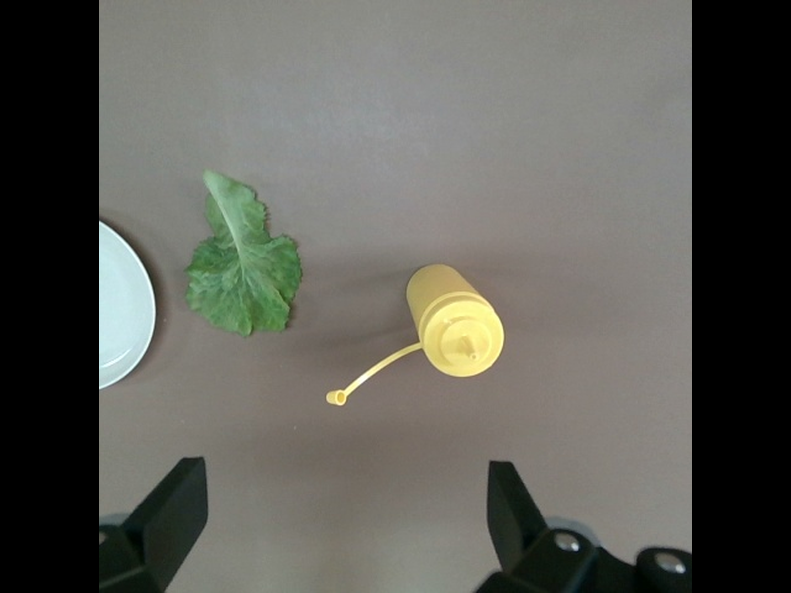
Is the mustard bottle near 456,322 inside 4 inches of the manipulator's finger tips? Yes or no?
No
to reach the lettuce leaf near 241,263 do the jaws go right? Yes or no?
No
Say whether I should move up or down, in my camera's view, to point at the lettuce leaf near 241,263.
Shift up.
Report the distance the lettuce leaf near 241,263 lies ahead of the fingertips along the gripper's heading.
13.1 inches or so.
